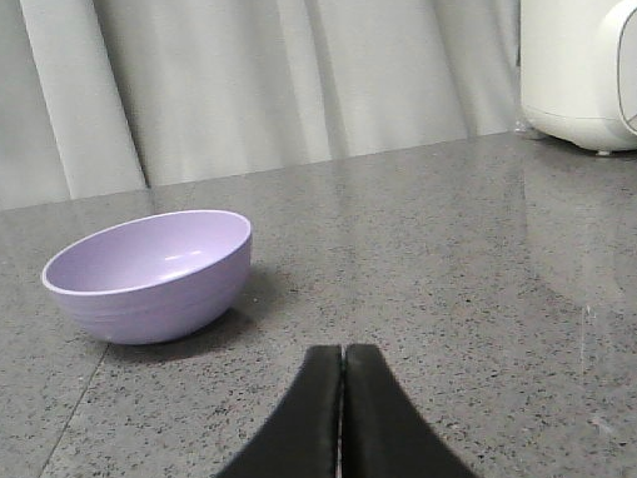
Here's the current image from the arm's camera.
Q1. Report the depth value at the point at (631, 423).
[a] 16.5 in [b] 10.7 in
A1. b

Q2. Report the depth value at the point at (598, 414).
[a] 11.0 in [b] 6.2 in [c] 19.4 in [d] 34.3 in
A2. a

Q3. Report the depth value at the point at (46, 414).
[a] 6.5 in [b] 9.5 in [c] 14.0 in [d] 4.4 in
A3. c

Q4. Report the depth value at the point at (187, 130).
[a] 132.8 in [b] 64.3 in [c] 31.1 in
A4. c

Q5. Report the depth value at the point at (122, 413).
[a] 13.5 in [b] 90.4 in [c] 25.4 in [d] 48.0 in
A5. a

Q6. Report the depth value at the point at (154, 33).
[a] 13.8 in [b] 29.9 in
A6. b

